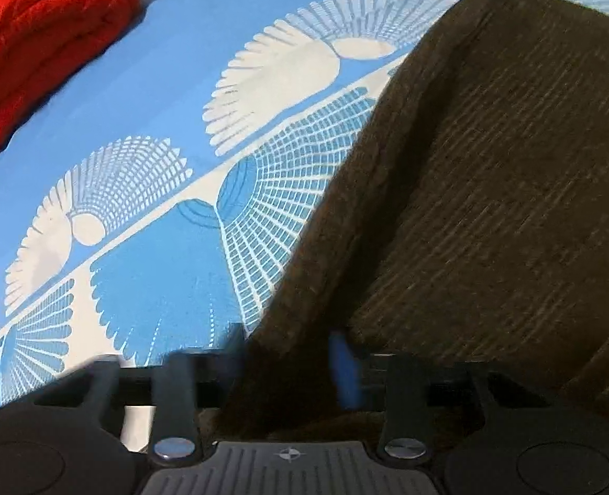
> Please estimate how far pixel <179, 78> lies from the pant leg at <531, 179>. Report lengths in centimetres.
35.0 centimetres
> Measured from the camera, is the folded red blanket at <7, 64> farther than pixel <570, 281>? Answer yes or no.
Yes
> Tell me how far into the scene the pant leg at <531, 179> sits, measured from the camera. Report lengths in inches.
7.3 inches
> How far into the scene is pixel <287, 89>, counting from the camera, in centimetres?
30.1 centimetres
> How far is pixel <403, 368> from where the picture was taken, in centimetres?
8.9 centimetres
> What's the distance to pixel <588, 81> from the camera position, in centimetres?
19.6 centimetres
